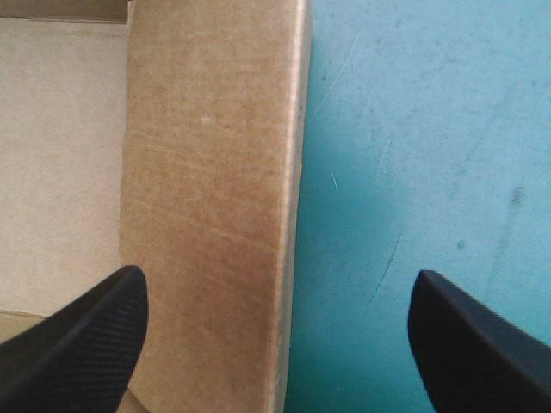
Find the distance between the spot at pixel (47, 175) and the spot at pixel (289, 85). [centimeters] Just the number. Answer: 19.1
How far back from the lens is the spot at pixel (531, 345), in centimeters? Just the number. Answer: 8.2
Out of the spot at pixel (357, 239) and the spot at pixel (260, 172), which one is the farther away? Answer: spot at pixel (357, 239)
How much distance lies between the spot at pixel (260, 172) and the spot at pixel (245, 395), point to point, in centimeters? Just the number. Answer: 7.5
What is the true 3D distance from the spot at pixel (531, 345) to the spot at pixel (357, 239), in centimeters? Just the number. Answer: 15.5
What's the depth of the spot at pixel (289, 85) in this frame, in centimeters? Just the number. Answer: 12.8
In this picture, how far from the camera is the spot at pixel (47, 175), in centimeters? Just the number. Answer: 25.6
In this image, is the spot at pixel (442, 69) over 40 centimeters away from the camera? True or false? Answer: false
